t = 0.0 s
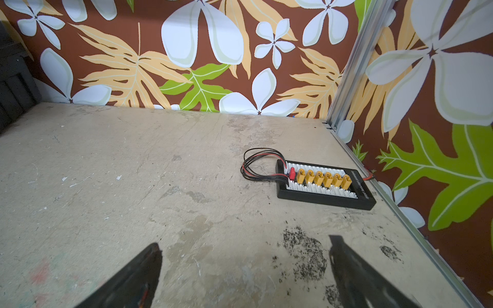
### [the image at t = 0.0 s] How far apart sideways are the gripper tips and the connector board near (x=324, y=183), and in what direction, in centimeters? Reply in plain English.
12.2 cm to the right, more or less.

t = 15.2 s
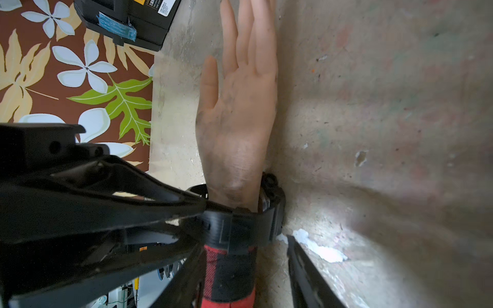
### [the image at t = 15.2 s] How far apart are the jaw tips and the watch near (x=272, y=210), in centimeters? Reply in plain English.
My estimate: 3.7 cm.

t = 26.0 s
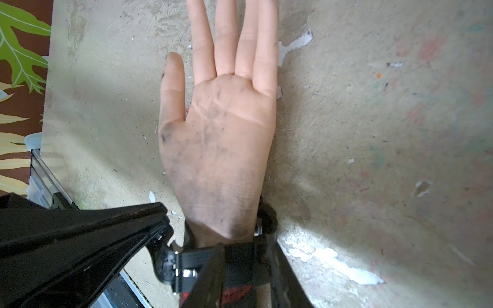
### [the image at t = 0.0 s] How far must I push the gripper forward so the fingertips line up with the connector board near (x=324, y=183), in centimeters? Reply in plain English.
16.1 cm from the fingertips.

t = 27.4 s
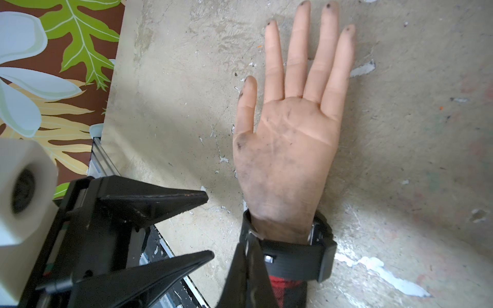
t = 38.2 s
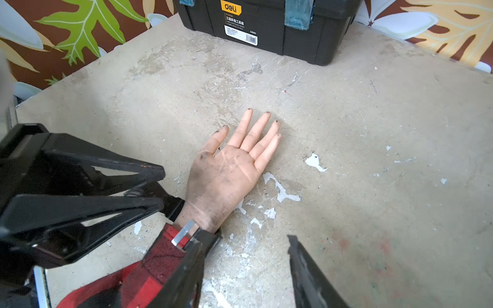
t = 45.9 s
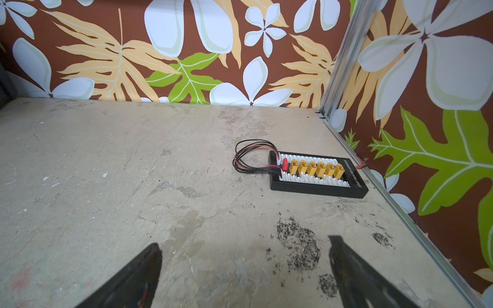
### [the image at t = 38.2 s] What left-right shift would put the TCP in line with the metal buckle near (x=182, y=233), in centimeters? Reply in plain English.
Should be 6.6 cm to the left.

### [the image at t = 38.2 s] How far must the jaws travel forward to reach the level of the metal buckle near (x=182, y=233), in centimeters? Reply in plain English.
6.3 cm along the approach axis.

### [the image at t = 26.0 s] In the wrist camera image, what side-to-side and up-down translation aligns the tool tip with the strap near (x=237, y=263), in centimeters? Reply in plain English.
Correction is 0.5 cm to the left and 1.0 cm down.

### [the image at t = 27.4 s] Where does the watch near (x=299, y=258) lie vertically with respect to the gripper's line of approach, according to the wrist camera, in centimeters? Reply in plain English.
Looks like 2.4 cm down.

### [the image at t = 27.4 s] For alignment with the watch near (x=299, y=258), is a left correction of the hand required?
No

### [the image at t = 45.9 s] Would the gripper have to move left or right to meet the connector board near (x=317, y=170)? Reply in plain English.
I'd say right.

